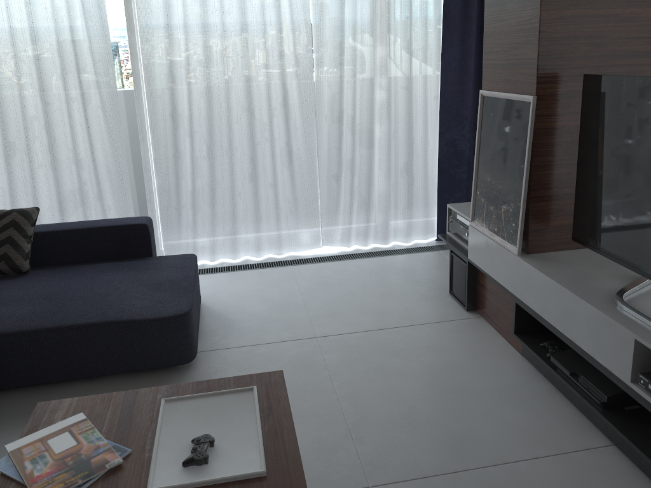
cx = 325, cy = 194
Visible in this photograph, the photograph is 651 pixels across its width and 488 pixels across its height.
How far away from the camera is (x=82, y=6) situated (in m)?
3.49

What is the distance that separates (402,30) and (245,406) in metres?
2.88

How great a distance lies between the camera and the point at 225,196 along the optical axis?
3.92 metres

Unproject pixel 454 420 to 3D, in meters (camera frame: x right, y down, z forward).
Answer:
(0.50, 0.89, 2.19)

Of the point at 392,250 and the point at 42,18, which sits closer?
the point at 42,18

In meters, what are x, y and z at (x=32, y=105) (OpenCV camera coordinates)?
(-1.89, -0.57, 3.62)

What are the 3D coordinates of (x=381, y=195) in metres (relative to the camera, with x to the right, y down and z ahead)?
(0.41, 0.01, 4.12)

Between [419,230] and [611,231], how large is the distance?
2.13 m

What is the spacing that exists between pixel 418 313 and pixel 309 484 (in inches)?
54.0

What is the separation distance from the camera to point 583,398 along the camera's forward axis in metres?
2.08

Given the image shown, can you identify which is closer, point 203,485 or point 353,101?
point 203,485

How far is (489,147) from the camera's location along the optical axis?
274 centimetres

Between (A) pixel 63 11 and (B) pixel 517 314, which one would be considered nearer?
(B) pixel 517 314

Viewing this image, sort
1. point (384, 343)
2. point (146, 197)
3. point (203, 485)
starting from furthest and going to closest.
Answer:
point (146, 197) > point (384, 343) > point (203, 485)

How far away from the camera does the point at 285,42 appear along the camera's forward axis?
3751 mm

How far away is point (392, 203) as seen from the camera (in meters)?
4.16

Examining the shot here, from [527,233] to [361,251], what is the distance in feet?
5.73

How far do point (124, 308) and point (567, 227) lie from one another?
2042mm

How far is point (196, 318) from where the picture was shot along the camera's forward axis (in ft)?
9.21

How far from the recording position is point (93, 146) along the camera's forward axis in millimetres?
3677

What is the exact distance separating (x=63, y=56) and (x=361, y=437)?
9.56 feet

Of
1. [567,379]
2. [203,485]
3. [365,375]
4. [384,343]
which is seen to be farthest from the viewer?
[384,343]

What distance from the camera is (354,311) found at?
3152 millimetres
